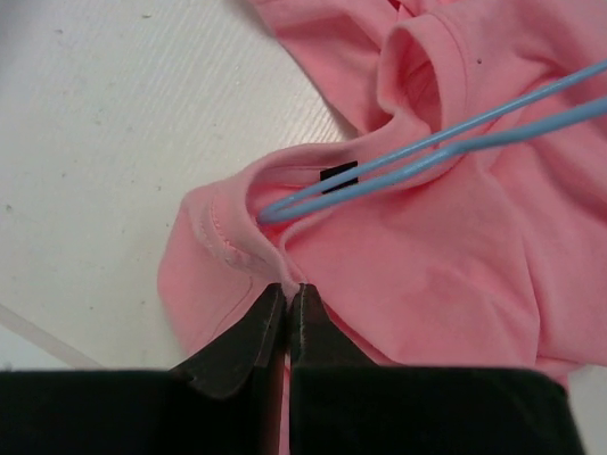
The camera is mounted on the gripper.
please estimate depth for pixel (39, 345)
(Unit: inches)
Approx. 8.7 inches.
Which is nearer in depth, pixel (395, 96) or pixel (29, 52)?
Pixel (395, 96).
Which of the two, pixel (413, 333) or pixel (148, 320), is further from the camera?
Pixel (148, 320).
Please tell me the depth of pixel (236, 68) as seen from the camera. (Unit: inches)
Approx. 10.2 inches.
What distance separates pixel (236, 68) from pixel (39, 345) (inches)?
Approx. 7.2 inches.
Distance, pixel (29, 52) to pixel (395, 96) (inches)?
Approx. 8.1 inches.
What is the depth value of pixel (51, 275) (inches)?
Approx. 9.5 inches.
